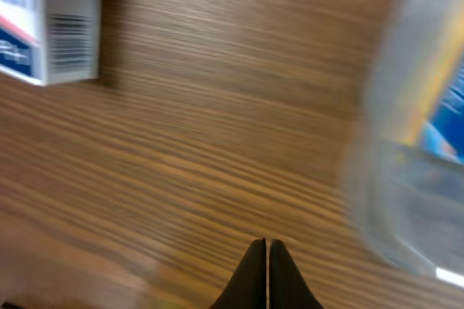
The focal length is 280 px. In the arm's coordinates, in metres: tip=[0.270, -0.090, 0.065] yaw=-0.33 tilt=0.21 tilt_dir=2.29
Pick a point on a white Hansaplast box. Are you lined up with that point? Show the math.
White Hansaplast box: at (47, 29)
Spot straight below the gripper: (293, 168)
Error right in the picture ~ -0.115 m
Error up in the picture ~ 0.074 m
Picture right, in the arm's axes = (cos(yaw), sin(yaw)) = (cos(-0.33), sin(-0.33)) = (0.946, -0.324)
Picture up, in the arm's axes = (-sin(yaw), cos(yaw)) = (0.324, 0.946)
Move = error right * picture right + error up * picture up = -0.115 * (0.946, -0.324) + 0.074 * (0.324, 0.946) = (-0.085, 0.107) m
New position = tip + move = (0.270, -0.090) + (-0.085, 0.107) = (0.185, 0.017) m
Distance to move = sqrt((-0.085)**2 + 0.107**2) = 0.137 m
Lined up (within 0.02 m)? 0.137 >= 0.02, so no
